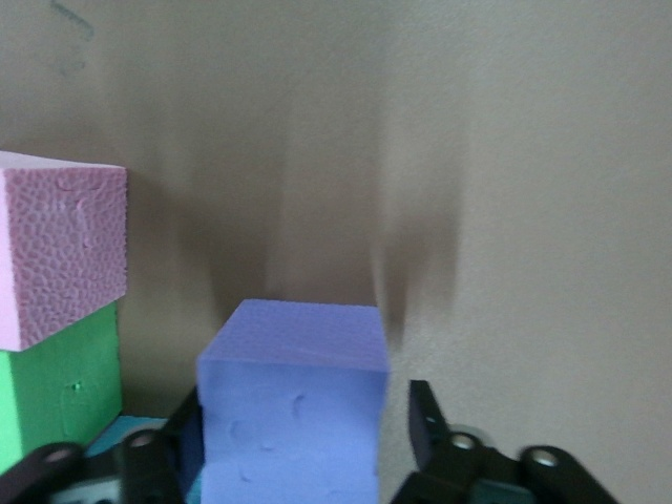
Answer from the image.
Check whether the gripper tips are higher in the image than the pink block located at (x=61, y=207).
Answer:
no
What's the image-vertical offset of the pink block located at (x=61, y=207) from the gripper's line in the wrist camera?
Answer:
8.1 cm up
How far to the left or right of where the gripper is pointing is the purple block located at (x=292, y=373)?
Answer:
0.4 cm left
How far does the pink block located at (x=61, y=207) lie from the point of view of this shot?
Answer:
14.1 cm
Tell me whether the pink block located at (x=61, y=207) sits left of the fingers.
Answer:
yes
